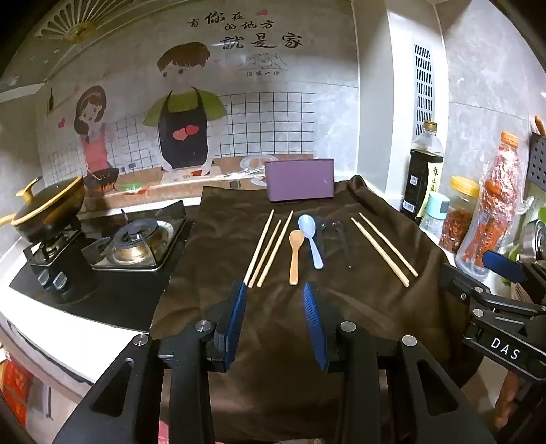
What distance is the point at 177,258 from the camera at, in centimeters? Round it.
37 centimeters
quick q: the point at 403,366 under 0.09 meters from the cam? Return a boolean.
True
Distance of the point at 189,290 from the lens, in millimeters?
293 millimeters
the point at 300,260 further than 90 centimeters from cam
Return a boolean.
False
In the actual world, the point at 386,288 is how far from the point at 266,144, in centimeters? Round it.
50 centimeters
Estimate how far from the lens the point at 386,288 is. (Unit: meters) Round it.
0.29 meters
